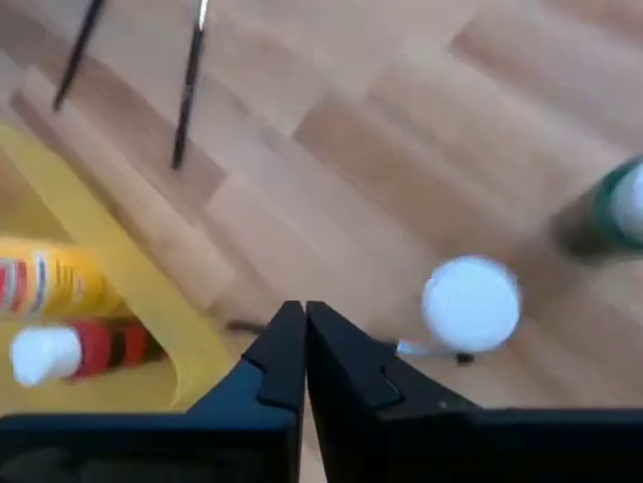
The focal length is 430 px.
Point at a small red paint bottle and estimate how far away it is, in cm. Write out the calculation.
Pixel: (77, 350)
Edge pixels: (82, 321), (90, 375)
Size in the image = sqrt((90 - 82)^2 + (375 - 321)^2) = 55 px
Real size ≈ 2.9 cm
Distance = focal length * real size / size in the image = 430 * 2.9 / 55 = 22.7 cm
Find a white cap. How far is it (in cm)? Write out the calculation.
Pixel: (472, 299)
Edge pixels: (471, 256), (471, 352)
Size in the image = 352 - 256 = 96 px
Real size ≈ 3.1 cm
Distance = focal length * real size / size in the image = 430 * 3.1 / 96 = 13.9 cm
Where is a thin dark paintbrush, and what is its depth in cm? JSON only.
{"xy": [186, 102], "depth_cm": 31.4}
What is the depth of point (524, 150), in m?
0.228
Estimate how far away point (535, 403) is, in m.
0.214
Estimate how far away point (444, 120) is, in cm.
24.5
